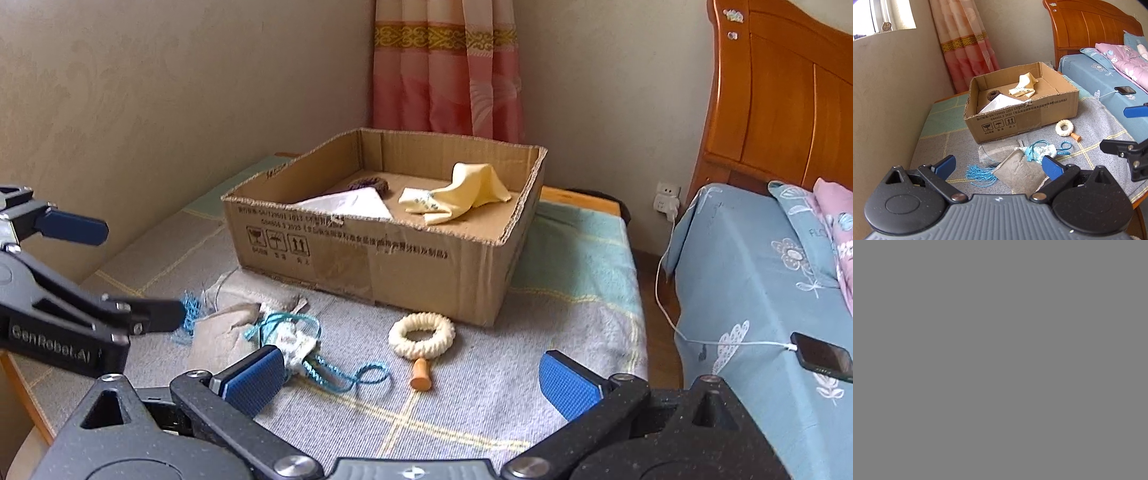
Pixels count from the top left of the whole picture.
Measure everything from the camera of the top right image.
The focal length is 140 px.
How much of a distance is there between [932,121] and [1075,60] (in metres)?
1.099

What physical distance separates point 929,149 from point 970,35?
74.2 centimetres

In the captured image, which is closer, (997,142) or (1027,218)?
(1027,218)

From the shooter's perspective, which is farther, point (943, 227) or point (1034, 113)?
point (1034, 113)

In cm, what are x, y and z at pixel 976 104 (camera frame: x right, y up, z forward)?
(-6.7, 5.8, 40.6)

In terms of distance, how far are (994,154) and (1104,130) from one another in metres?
0.260

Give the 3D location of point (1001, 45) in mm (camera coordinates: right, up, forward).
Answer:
(24, 726, 1126)

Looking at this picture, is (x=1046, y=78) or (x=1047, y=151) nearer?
(x=1047, y=151)

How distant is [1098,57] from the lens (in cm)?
79.2

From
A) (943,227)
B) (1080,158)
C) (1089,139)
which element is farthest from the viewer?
(1089,139)

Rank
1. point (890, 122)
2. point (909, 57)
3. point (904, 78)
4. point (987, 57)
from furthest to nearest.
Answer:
point (987, 57) → point (909, 57) → point (904, 78) → point (890, 122)

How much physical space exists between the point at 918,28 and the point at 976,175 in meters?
0.690

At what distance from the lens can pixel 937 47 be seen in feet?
2.272

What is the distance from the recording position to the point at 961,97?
0.510 metres

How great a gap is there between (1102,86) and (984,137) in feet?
2.494

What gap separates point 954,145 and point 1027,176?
19.9cm

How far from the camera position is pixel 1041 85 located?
1.403 feet

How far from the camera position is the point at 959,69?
0.833 metres

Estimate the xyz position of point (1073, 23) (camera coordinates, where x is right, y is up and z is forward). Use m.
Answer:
(0.680, 0.921, 0.860)

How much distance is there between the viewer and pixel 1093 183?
0.061 metres

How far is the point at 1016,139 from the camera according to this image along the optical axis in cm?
30.0

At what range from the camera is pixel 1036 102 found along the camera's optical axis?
0.260 meters

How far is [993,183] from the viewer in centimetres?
23.4
